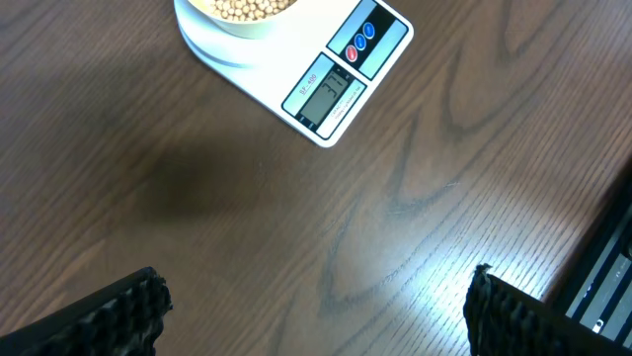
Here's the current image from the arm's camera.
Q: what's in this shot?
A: A white digital kitchen scale holding a container of small round beige pieces sits on a brown wood-grain table, with two black gripper fingers at the bottom and a dark slatted object at the right edge.
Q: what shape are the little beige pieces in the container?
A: They're small and round, like beads or beans.
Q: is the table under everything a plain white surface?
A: No, it's a brown wood-grain surface.
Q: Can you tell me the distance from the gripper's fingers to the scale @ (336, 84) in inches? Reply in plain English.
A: 9.7 in in a straight line.
